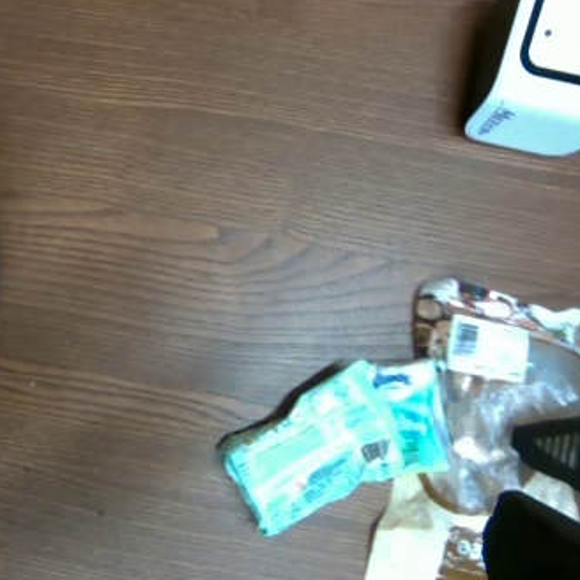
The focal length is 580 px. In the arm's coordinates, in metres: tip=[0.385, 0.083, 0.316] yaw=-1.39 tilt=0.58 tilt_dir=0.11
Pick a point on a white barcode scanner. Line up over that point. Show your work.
White barcode scanner: at (566, 38)
Where the gripper would land: (185, 412)
Offset right in the picture ~ 0.245 m
Offset up in the picture ~ 0.250 m
Picture right, in the arm's axes = (cos(yaw), sin(yaw)) = (cos(-1.39), sin(-1.39)) = (0.180, -0.984)
Picture up, in the arm's axes = (-sin(yaw), cos(yaw)) = (0.984, 0.180)
Move = offset right * picture right + offset up * picture up = 0.245 * (0.180, -0.984) + 0.250 * (0.984, 0.180) = (0.290, -0.196) m
New position = tip + move = (0.385, 0.083) + (0.290, -0.196) = (0.675, -0.113) m
Length of the move = sqrt(0.290**2 + (-0.196)**2) = 0.350 m
Lined up already (within 0.02 m)? 0.350 >= 0.02, so no
